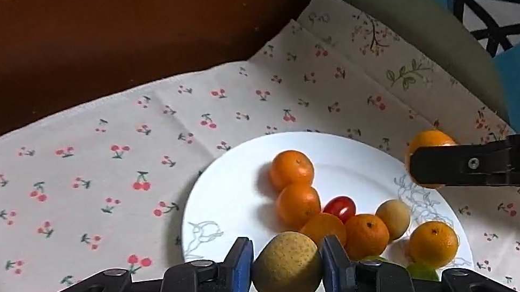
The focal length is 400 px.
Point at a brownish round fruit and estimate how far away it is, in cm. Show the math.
Location: (393, 218)
Opposite edges: (387, 201), (404, 233)
Apparent span = sqrt((404 - 387)^2 + (233 - 201)^2) = 36 px
Real span: about 2.6 cm
Depth = focal length * real span / apparent span = 400 * 2.6 / 36 = 28.9 cm
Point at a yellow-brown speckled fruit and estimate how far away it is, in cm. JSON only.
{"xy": [287, 274], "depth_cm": 13.4}
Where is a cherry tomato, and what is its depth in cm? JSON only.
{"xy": [339, 206], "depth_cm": 26.9}
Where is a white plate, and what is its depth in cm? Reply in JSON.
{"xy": [225, 176], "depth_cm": 28.1}
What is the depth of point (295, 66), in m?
0.41
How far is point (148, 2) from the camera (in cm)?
32.3
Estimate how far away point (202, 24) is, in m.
0.37
